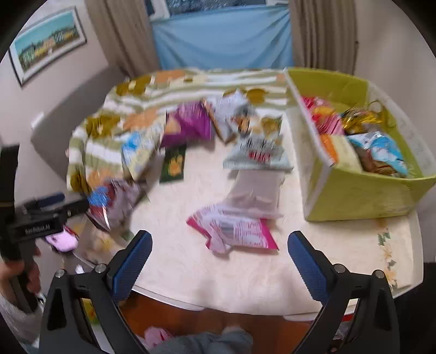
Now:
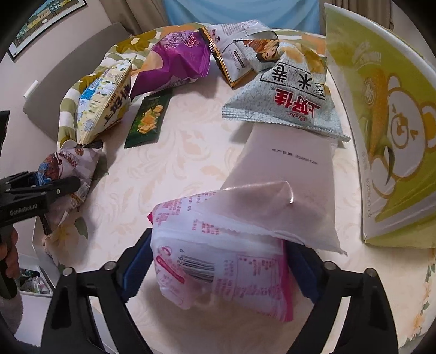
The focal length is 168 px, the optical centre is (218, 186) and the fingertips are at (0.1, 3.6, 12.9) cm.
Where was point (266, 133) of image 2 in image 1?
[245, 173]
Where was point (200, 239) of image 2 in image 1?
[222, 217]
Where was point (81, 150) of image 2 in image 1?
[131, 183]
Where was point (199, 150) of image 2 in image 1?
[210, 184]
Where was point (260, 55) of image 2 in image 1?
[240, 129]
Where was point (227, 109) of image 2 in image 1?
[225, 163]
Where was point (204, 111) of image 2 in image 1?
[210, 161]
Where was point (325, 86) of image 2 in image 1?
[277, 140]
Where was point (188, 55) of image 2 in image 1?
[197, 125]
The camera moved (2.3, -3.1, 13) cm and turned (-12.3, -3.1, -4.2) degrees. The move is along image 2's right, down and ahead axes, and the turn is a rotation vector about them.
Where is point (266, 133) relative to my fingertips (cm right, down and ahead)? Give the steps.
Match in image 1: (245, 173)
Lens distortion: small
Corrected for the turn = (245, 173) rotated by (12.3, 3.1, 4.2) degrees = (258, 138)
Parallax in x = 258 - 266 = -8 px, too small to triangulate
Depth ≈ 11.1 cm
Right of the camera ≈ 3.5 cm
Down from the camera ≈ -3.7 cm
Offset = (right, down, depth) - fingertips = (3.5, -3.7, 11.1) - (0.1, 3.6, 12.9) = (3.4, -7.3, -1.8) cm
Between the fingers? no
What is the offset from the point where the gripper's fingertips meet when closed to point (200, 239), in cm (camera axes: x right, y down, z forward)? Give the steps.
Match in image 1: (222, 217)
Lens distortion: small
Corrected for the turn = (222, 217) rotated by (12.3, 3.1, 4.2) degrees = (230, 181)
Parallax in y = 181 - 239 = -58 px
Pixels from centre = 181 - 186 = -5 px
Depth = (focal length · move down - pixels from centre · move ahead) / parallax = (168 · (-3.1) - (-5) · 13) / (-58) = (-520.8 - (-65)) / (-58) = -455.8 / (-58) = 7.9 cm
Right of the camera = (x - centre x) · depth / focal length = (200 - 218) · 7.9 / 168 = -0.8 cm
Down from the camera = (y - centre y) · depth / focal length = (239 - 186) · 7.9 / 168 = 2.5 cm
Offset = (right, down, depth) - fingertips = (-0.8, 2.5, 7.9) - (0.1, 3.6, 12.9) = (-0.9, -1.1, -5.0) cm
Between the fingers? no
